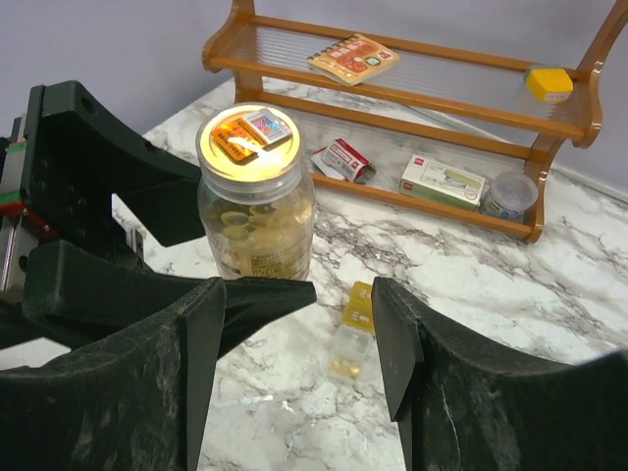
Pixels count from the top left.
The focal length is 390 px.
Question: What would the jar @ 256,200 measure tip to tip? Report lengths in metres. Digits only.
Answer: 0.074

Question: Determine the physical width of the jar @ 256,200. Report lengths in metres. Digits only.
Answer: 0.047

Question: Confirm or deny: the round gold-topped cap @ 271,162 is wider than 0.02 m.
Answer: Yes.

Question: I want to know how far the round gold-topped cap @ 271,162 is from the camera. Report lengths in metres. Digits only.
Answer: 0.135

